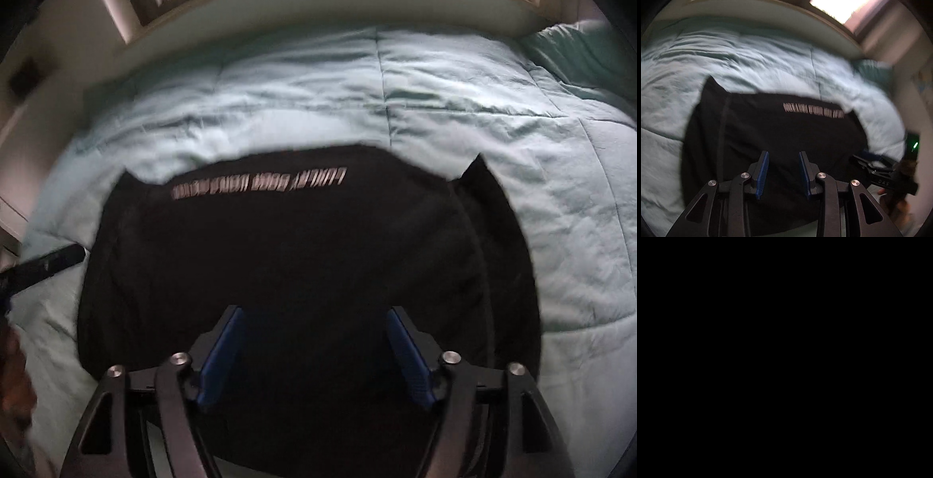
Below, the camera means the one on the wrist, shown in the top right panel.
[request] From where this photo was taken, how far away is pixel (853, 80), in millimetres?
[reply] 600 mm
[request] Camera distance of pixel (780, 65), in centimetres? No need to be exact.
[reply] 41 cm
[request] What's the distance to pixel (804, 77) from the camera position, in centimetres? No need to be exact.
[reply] 45 cm
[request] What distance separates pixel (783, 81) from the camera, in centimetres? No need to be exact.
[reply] 38 cm
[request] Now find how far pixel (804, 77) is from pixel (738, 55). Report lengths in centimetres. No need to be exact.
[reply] 28 cm
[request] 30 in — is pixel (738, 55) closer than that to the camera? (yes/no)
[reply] yes
